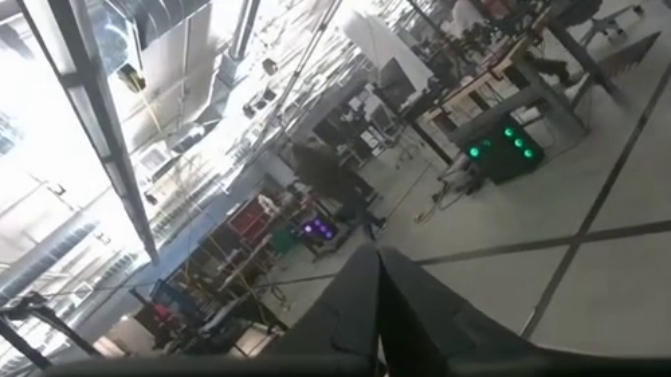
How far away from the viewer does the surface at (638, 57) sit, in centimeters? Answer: It's 317.8 centimeters away.
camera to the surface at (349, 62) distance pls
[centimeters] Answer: Its depth is about 433.2 centimeters.
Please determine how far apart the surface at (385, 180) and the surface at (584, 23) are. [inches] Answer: 84.2 inches or so.
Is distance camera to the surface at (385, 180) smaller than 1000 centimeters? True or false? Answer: True
